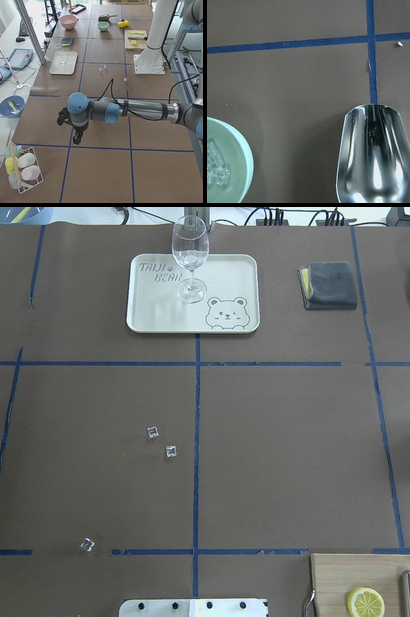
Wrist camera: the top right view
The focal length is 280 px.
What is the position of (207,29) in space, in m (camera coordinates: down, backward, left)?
(-0.107, -0.426, 0.148)

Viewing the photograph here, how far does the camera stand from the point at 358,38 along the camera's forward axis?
370 millimetres

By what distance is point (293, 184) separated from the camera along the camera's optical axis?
395 millimetres

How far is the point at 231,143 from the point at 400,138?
0.236 metres

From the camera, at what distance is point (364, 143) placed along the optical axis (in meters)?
0.345

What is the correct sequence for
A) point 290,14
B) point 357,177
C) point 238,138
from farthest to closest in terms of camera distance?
1. point 290,14
2. point 238,138
3. point 357,177

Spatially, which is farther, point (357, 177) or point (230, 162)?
point (230, 162)

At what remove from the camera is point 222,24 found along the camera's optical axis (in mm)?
420

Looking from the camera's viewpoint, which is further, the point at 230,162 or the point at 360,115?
the point at 230,162

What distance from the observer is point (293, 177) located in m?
0.395

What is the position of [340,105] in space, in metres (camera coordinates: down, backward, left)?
(0.005, -0.377, -0.045)

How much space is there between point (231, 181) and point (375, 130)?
21.8 centimetres

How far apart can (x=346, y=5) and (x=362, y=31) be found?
44 millimetres

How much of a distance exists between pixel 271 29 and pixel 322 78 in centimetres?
10.3

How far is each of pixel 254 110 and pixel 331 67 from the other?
127mm

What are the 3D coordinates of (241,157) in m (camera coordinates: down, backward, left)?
(0.080, -0.410, 0.094)

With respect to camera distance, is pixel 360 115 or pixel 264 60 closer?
pixel 360 115

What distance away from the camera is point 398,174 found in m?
0.328

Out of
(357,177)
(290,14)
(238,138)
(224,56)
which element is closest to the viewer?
(357,177)

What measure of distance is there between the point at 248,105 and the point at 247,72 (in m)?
0.048

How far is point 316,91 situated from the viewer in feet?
1.265

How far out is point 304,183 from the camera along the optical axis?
39.0cm

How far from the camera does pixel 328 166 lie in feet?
1.253
